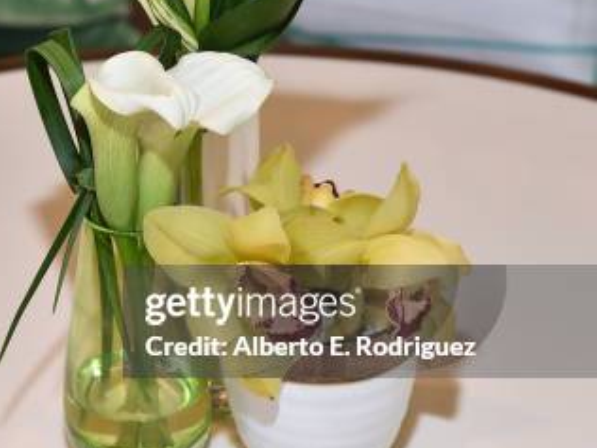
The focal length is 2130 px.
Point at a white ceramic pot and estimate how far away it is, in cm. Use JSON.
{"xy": [322, 430], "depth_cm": 96.4}
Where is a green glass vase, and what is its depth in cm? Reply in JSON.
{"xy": [119, 399], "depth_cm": 101.4}
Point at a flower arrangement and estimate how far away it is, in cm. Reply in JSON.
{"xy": [186, 103], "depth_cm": 93.3}
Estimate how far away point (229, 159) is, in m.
1.09
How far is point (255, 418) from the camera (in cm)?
98.0
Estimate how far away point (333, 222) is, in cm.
96.0
